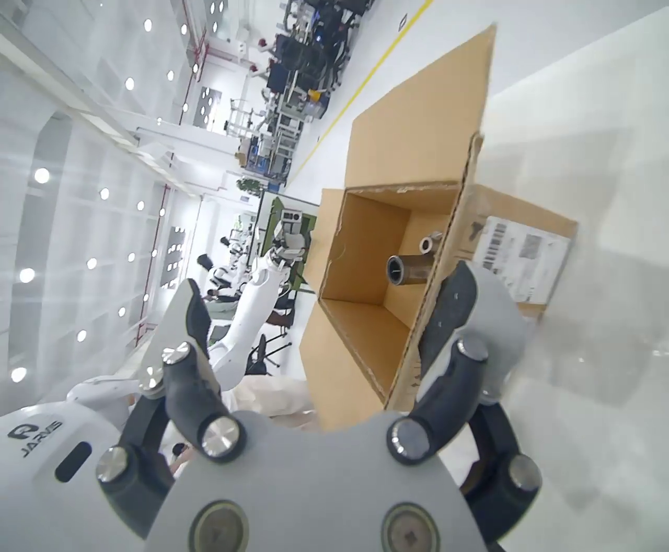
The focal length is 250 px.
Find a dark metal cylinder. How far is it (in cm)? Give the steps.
Location: (403, 269)
Endpoints: (409, 255), (411, 284)
Apparent size = √((411 - 409)² + (284 - 255)²) = 29 px
Real size ≈ 4.5 cm
Distance from the camera = focal length × real size / apparent size = 250 × 4.5 / 29 = 38.8 cm
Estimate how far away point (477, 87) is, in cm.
17.9
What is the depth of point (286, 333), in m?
3.78
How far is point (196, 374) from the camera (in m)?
0.07
